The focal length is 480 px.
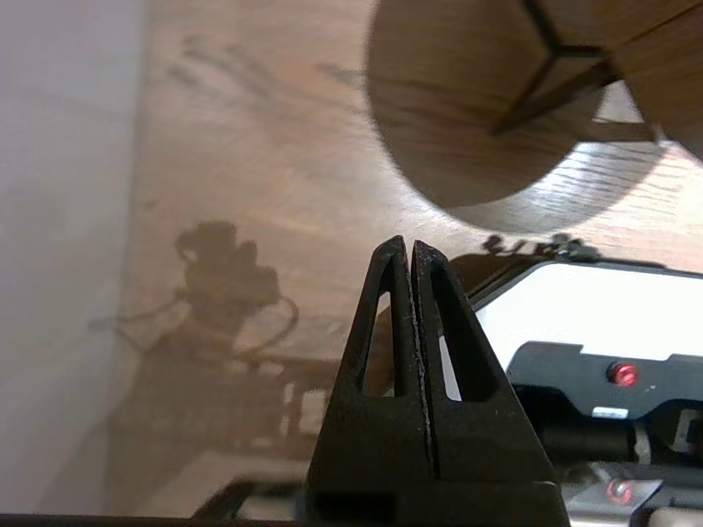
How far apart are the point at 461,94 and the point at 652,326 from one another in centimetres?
43.7

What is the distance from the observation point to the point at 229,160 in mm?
780

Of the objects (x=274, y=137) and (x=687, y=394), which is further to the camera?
(x=274, y=137)

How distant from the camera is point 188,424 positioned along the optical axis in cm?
86.4

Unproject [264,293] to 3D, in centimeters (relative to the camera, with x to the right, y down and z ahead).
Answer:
(-14.8, 5.0, 82.0)

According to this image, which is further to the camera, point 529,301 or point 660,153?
point 660,153

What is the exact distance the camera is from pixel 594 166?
0.754 meters

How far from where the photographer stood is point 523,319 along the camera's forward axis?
1.786 feet

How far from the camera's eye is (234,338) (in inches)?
32.87

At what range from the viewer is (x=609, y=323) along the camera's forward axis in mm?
545

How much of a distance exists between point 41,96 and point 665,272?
74.2 cm

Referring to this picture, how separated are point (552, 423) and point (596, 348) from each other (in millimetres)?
131

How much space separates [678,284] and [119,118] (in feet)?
2.530

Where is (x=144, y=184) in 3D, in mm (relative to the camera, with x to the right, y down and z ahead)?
(-339, -129, 790)

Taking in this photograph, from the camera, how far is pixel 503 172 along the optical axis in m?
0.759

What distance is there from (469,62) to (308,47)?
24.9 cm

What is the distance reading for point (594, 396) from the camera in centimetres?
56.2

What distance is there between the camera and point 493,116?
2.467ft

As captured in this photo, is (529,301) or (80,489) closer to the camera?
(529,301)

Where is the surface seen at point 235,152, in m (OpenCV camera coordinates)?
(-0.187, -0.180, 0.777)

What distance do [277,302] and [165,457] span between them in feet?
1.188
